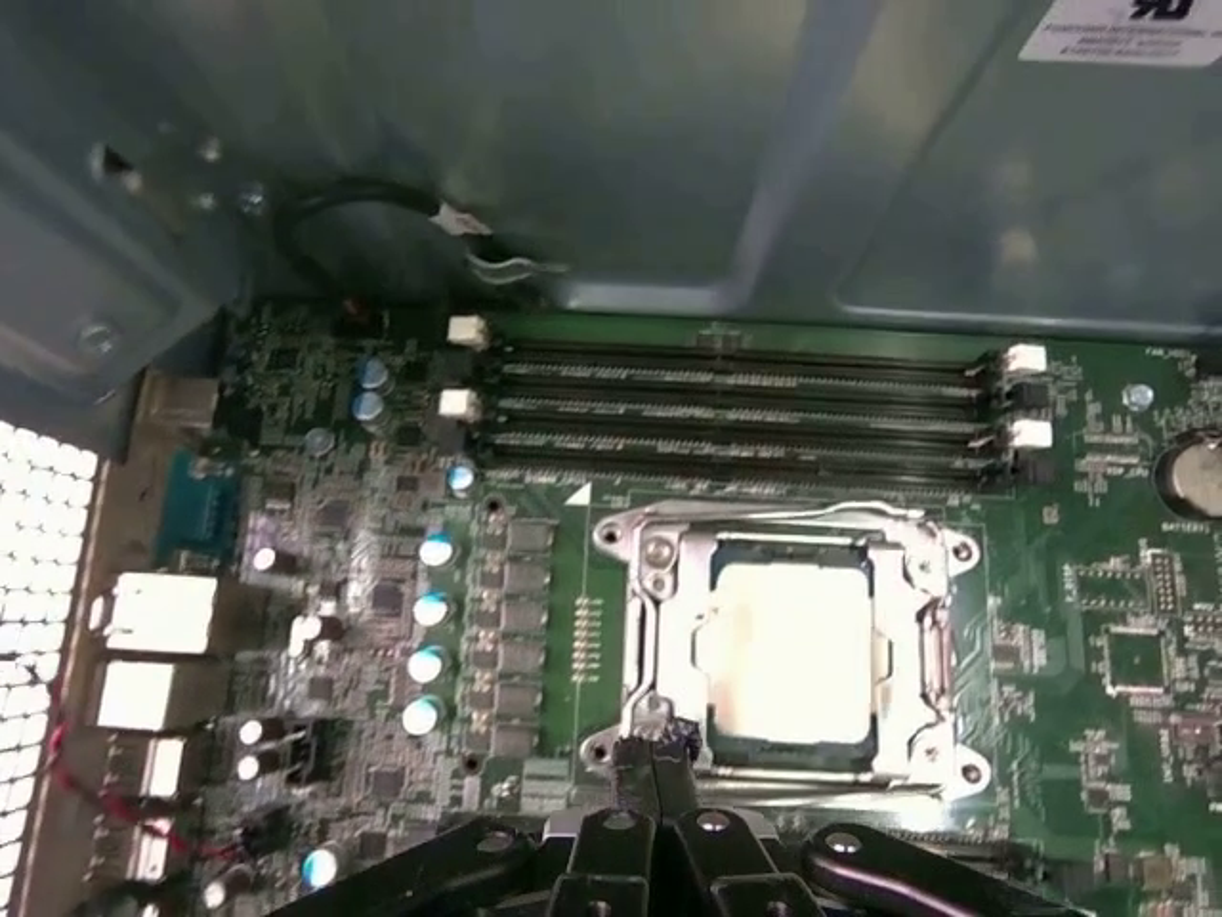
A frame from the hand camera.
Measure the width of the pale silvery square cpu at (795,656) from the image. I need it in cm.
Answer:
About 4.4 cm.
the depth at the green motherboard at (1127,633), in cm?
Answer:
About 20.0 cm.
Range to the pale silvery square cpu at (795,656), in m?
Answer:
About 0.191 m.
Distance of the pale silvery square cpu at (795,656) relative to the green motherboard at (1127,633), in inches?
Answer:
About 3.6 in.
